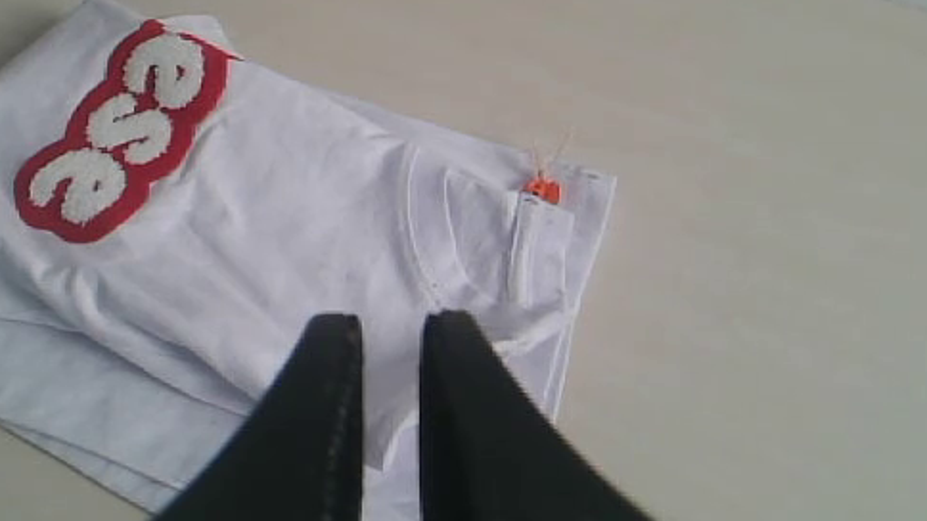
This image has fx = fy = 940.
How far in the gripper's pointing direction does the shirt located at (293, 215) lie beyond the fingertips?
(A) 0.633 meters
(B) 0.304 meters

B

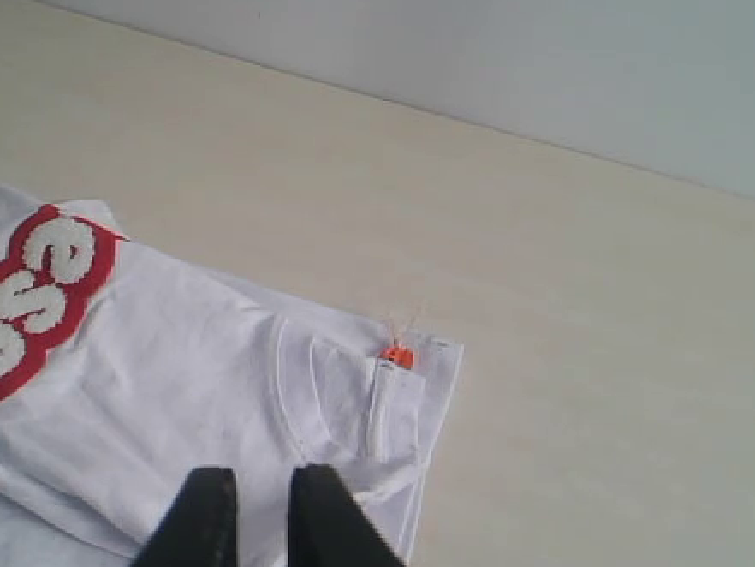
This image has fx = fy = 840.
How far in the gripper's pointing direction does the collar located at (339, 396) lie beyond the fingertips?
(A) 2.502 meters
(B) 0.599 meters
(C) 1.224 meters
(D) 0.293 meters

D

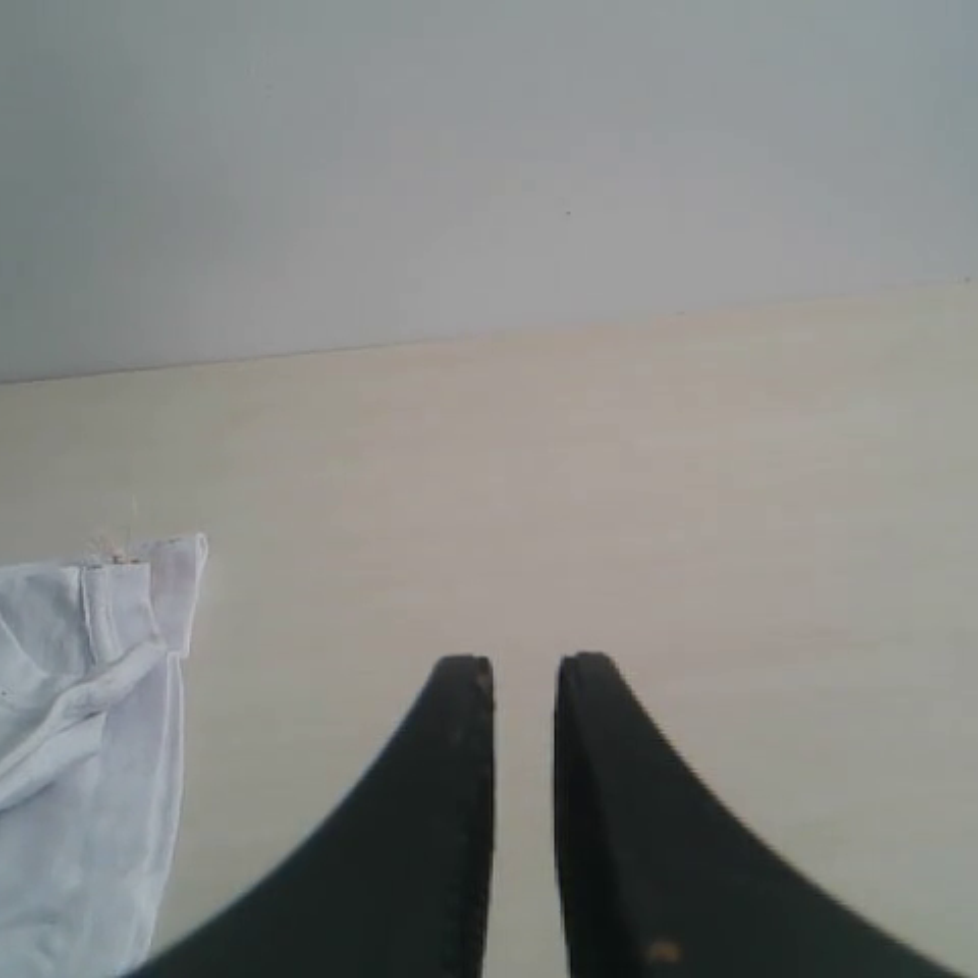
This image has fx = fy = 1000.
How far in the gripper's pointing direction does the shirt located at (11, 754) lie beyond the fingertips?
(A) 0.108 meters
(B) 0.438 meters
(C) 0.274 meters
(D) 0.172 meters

D

